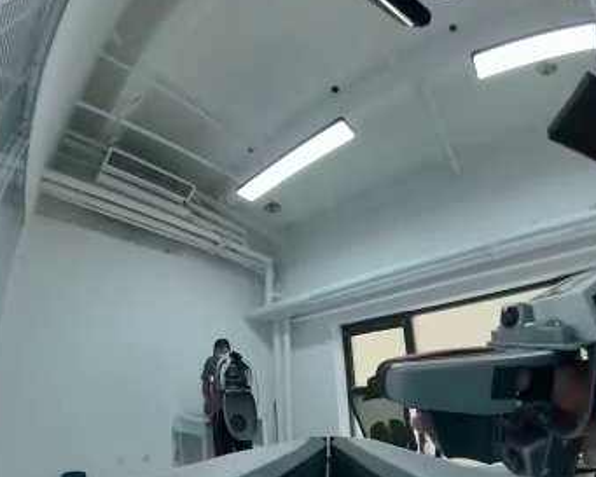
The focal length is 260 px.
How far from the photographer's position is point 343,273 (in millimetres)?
3444

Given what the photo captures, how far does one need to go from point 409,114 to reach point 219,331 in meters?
3.452

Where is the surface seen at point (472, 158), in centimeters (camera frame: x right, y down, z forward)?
(210.3, -111.4, 294.7)

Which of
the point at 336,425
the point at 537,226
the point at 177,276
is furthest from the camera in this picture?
the point at 177,276

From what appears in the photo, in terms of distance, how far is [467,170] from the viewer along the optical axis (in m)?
2.928

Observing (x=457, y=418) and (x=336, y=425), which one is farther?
(x=336, y=425)

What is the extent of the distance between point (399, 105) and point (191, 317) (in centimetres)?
336.3

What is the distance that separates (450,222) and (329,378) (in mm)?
2469

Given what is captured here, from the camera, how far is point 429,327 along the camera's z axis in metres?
2.810

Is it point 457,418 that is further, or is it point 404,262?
point 404,262

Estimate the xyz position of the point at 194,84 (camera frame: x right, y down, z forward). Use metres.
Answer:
(-0.954, -1.455, 2.392)

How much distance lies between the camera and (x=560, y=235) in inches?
69.11

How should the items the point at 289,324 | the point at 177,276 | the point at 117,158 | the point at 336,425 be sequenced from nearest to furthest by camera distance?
the point at 117,158 → the point at 336,425 → the point at 177,276 → the point at 289,324

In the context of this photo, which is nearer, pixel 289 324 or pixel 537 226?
pixel 537 226

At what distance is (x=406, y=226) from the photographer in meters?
3.148

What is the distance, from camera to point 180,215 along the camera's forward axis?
9.974 ft

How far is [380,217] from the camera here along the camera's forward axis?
3441 mm

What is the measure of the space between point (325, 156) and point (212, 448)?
3405mm

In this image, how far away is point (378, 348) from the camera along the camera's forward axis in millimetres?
3065

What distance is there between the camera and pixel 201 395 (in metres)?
2.721

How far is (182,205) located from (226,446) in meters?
2.624

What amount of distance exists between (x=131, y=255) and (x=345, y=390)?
3096 mm

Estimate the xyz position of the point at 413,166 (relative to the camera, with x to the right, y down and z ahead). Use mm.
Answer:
(1419, -961, 3233)
